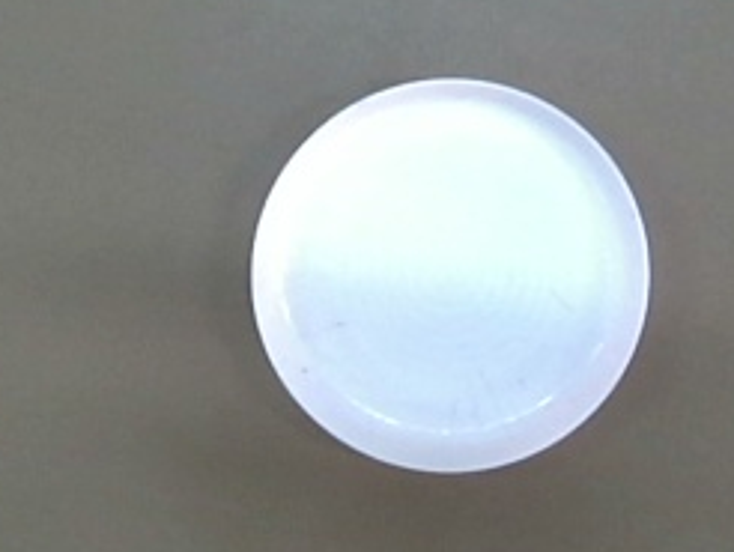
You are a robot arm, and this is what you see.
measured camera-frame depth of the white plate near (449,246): 0.55 meters
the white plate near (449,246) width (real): 0.19 meters
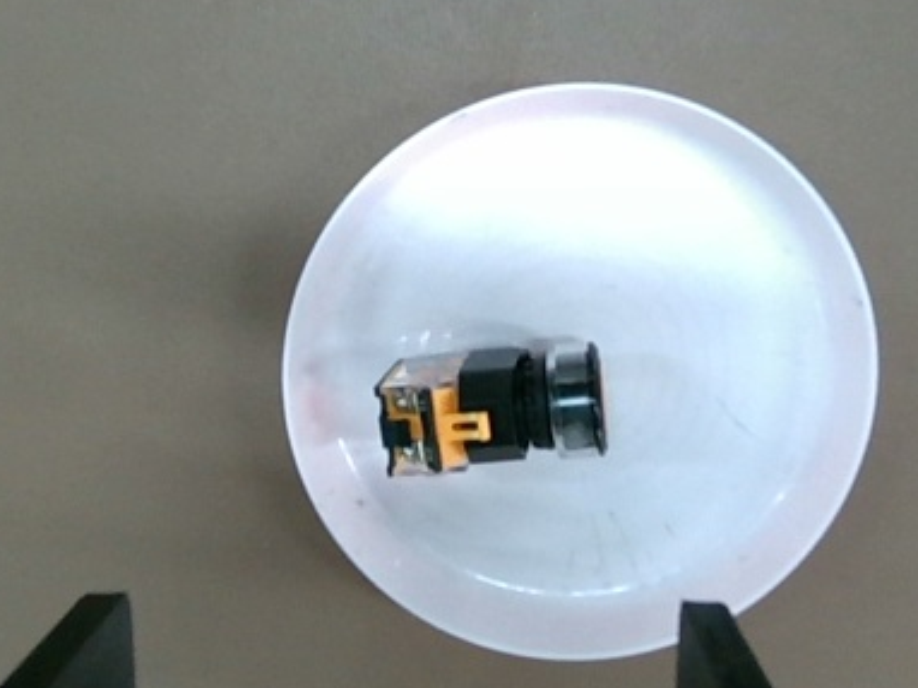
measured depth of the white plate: 0.30 meters
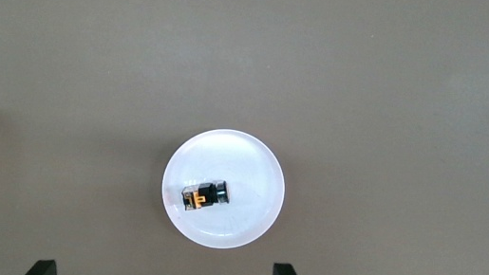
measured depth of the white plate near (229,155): 0.57 meters
